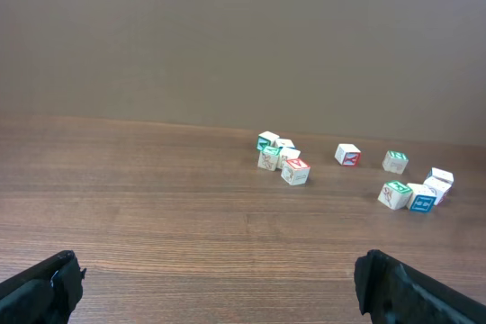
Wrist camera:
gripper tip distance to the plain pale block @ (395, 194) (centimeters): 40.8
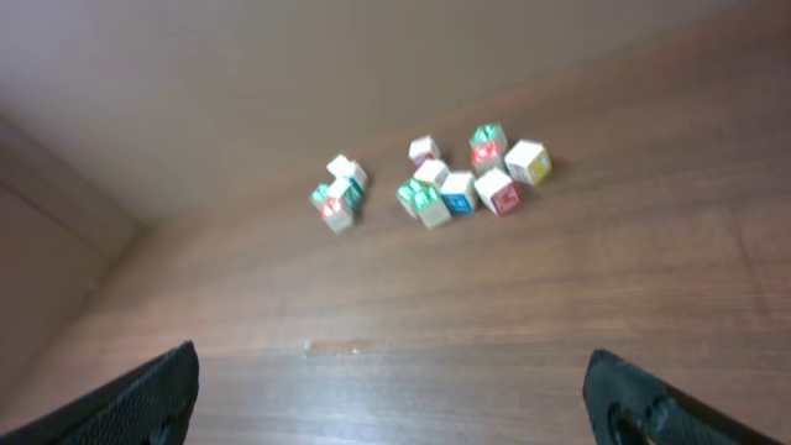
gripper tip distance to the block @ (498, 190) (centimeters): 32.2
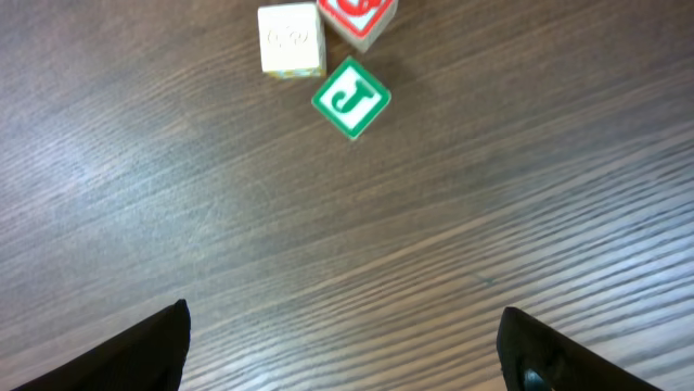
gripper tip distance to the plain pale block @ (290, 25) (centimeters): 14.3
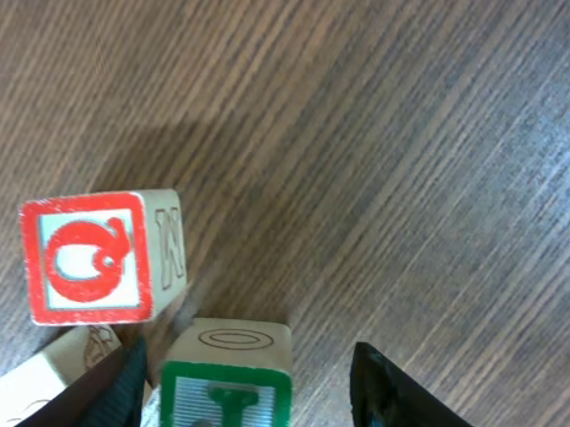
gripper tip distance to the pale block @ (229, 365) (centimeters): 0.9
